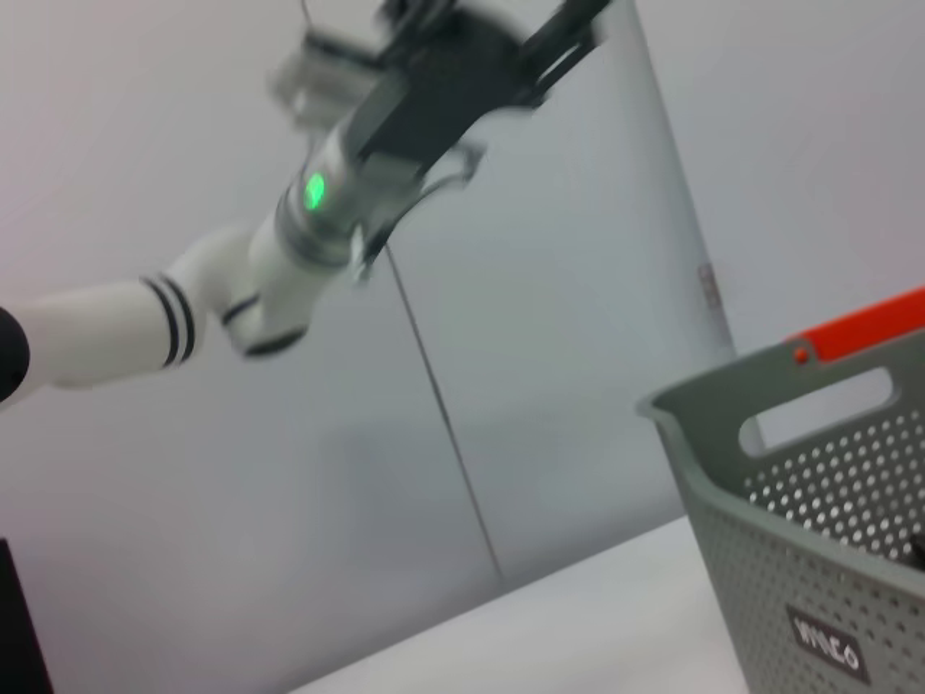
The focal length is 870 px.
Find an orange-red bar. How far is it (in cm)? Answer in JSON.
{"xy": [867, 327], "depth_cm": 59.1}
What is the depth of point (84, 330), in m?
0.522
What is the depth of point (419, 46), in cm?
44.3
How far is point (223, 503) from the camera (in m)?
0.796
